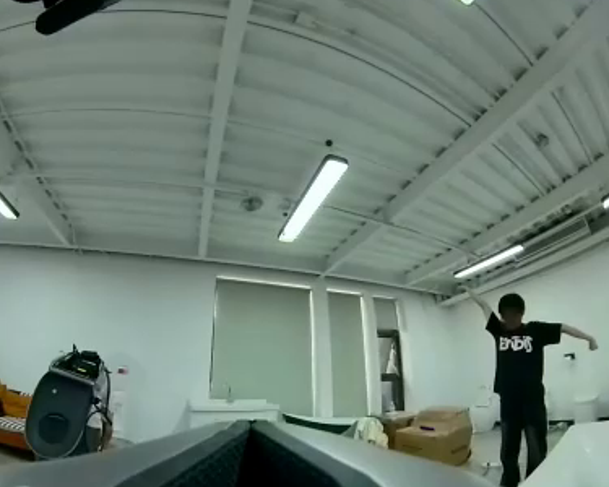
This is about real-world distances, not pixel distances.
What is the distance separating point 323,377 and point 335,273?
1.568 meters

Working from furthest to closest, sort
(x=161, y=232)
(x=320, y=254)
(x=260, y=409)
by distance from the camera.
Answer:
(x=320, y=254) > (x=161, y=232) > (x=260, y=409)

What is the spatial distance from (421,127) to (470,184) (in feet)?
3.217

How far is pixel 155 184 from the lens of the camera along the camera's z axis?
6.936 feet

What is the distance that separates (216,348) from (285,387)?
1.090 metres

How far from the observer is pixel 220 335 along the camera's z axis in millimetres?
2885

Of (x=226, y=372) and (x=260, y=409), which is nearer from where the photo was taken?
(x=260, y=409)

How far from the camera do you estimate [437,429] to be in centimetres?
213.7

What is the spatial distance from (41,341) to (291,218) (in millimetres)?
3320

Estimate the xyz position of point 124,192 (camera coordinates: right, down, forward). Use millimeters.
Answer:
(-1779, -608, 2121)

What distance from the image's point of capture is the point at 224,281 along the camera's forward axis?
328.4 cm

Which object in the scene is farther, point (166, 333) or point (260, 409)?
point (166, 333)

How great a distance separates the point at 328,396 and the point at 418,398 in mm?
1779

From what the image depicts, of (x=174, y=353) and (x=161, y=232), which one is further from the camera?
(x=161, y=232)

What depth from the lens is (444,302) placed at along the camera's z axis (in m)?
4.622

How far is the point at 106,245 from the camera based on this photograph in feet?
8.457

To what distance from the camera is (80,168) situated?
1728 mm

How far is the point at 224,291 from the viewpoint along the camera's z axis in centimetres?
321.4

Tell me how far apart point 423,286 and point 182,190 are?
420.2 centimetres

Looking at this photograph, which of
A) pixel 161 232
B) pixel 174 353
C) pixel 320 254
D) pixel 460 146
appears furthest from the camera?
pixel 320 254

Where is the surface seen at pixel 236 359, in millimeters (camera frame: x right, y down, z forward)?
(-852, 1484, 2827)

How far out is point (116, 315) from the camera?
2368mm

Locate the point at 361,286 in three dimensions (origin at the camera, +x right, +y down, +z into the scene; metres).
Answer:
(1.001, 0.724, 4.284)
